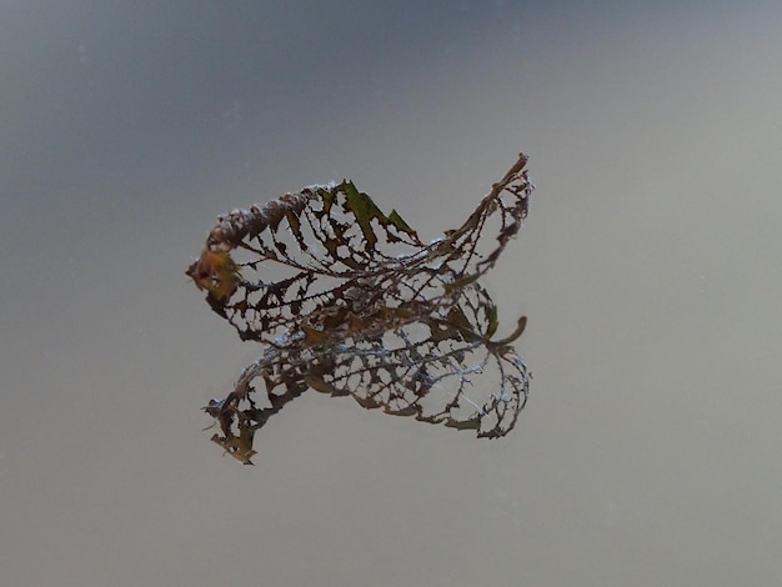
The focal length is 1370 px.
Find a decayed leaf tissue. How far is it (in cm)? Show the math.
Pixel: (365, 309)
Opposite edges: (197, 286), (525, 321)
Size in pixels = sqrt((525 - 197)^2 + (321 - 286)^2) = 330 px
True size ≈ 5.0 cm
Depth = focal length * true size / size in pixels = 1370 * 5.0 / 330 = 20.8 cm
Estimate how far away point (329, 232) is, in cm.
22.0
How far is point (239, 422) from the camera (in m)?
0.207
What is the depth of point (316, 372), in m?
0.192
